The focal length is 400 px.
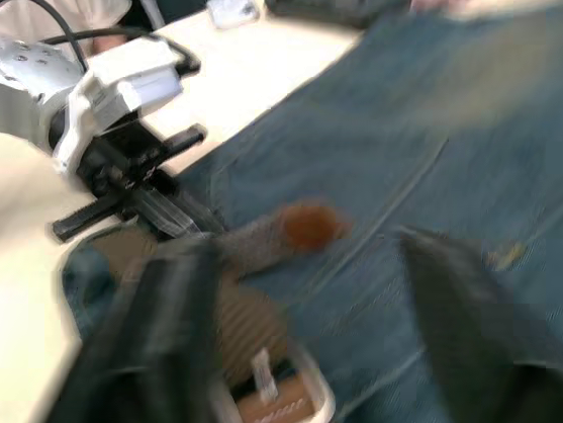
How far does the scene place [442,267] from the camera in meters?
0.075

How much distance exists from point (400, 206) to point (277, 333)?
0.454 feet

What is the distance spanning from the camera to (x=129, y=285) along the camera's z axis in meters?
0.069

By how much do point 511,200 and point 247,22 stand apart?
49.5 centimetres

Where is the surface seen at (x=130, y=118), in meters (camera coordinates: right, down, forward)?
(-0.085, -0.052, 0.227)

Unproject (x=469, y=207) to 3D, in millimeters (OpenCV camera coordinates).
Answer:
(121, -2, 255)

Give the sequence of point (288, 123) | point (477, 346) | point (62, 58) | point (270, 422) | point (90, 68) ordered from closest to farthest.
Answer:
1. point (477, 346)
2. point (270, 422)
3. point (90, 68)
4. point (62, 58)
5. point (288, 123)

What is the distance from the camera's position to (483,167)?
10.90 inches

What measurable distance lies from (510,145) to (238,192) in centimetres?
20.5

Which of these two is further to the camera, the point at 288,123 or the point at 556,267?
the point at 288,123

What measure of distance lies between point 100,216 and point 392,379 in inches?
7.15

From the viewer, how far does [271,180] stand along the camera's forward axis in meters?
0.318

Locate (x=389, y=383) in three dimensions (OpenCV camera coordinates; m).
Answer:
(0.051, 0.081, 0.184)

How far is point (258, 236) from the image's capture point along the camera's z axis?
0.244 metres

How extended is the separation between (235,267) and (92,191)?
0.331 ft

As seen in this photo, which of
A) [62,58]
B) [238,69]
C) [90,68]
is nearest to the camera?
[90,68]

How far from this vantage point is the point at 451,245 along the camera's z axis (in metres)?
0.081

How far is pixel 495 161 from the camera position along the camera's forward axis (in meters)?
0.277

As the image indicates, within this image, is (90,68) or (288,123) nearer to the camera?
(90,68)

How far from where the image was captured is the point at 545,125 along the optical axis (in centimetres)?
28.9

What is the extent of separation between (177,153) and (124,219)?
0.053 meters

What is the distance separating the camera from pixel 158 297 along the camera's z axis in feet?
0.215

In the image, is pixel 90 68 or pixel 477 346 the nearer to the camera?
pixel 477 346
